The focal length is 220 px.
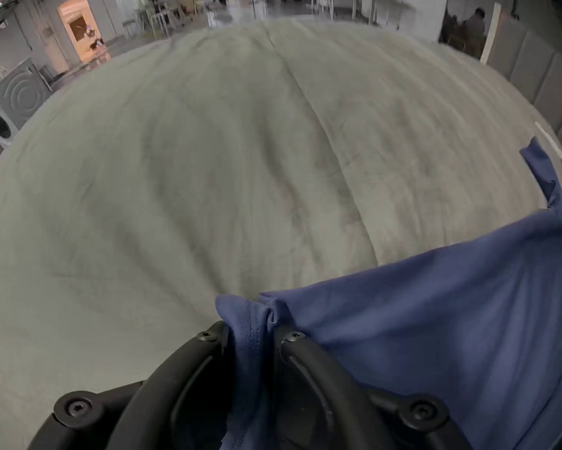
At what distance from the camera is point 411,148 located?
0.532 feet

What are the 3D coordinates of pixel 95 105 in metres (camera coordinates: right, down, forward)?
(-0.303, -0.208, 0.236)

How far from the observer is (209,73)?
23.6cm

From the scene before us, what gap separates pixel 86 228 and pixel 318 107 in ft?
0.744

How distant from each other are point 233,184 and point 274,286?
7.2cm

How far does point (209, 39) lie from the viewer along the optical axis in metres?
0.352

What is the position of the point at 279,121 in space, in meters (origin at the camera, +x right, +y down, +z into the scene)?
(0.000, -0.088, 0.173)

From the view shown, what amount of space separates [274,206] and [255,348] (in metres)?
0.080

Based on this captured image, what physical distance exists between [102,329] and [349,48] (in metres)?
0.492

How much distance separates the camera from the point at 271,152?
0.154 m

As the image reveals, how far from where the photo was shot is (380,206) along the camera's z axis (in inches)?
5.21

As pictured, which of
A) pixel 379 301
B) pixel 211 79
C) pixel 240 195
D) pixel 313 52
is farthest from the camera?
pixel 313 52

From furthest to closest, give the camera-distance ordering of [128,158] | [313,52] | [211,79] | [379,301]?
[313,52]
[211,79]
[128,158]
[379,301]

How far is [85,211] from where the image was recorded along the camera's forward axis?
130 mm

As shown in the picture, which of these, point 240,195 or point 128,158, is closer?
point 240,195

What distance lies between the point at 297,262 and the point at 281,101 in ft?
0.523

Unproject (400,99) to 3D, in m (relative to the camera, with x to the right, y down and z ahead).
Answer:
(0.144, -0.145, 0.206)

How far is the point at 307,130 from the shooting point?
16.7cm

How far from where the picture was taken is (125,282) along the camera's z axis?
0.105m

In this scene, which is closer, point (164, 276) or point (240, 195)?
point (164, 276)

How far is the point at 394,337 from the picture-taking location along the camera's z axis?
0.096 m

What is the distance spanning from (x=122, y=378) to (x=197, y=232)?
0.327 ft

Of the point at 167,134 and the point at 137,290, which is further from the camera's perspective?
the point at 167,134
